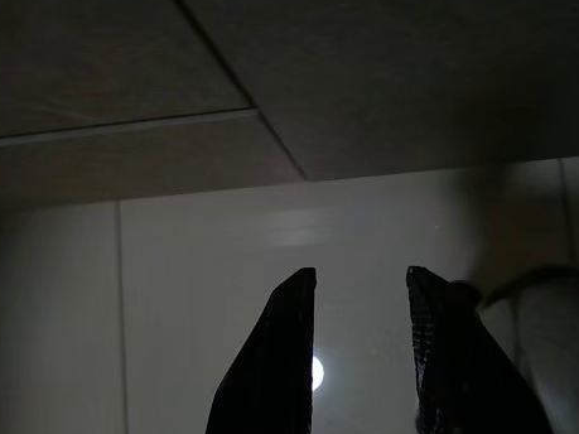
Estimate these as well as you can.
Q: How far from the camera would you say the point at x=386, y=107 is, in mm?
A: 385
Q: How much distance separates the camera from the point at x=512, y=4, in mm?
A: 246
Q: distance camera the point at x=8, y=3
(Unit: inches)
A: 9.4
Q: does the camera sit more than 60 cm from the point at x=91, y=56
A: Nope.
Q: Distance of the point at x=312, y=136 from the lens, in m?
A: 0.452
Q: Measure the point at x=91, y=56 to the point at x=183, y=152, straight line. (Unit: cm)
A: 19.1
